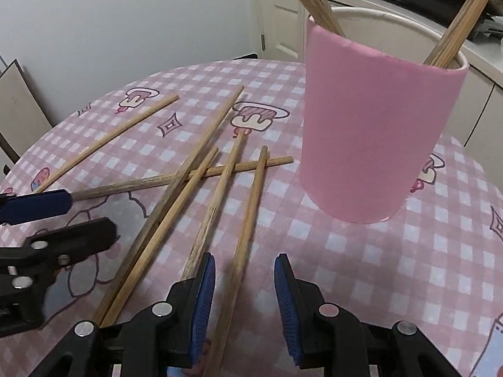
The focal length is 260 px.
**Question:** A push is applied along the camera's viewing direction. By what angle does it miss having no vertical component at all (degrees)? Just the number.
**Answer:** 52

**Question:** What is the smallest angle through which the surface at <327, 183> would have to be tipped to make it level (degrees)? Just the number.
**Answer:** 88

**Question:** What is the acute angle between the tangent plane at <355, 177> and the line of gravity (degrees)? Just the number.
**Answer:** 0

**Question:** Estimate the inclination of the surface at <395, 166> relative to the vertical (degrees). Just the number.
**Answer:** 2

